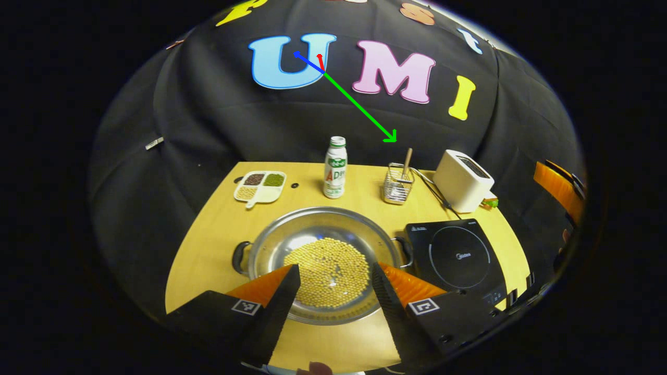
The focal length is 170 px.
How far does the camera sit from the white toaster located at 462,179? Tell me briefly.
42.0 cm, roughly.
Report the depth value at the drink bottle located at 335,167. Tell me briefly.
43.6 cm.
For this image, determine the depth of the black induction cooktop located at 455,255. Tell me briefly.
27.5 cm, roughly.
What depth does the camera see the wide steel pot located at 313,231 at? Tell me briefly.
Around 37.0 cm.
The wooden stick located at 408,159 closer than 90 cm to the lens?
yes
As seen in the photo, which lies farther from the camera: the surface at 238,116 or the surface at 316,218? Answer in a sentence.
The surface at 238,116, it's more distant.
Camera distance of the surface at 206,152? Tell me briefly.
58.2 cm.
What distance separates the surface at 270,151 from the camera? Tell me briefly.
Somewhere near 65.9 cm.
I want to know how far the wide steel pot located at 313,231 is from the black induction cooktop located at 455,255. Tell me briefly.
Straight line: 34.3 cm.
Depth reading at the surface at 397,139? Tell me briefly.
66.8 cm, roughly.
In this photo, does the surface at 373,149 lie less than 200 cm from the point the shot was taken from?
yes
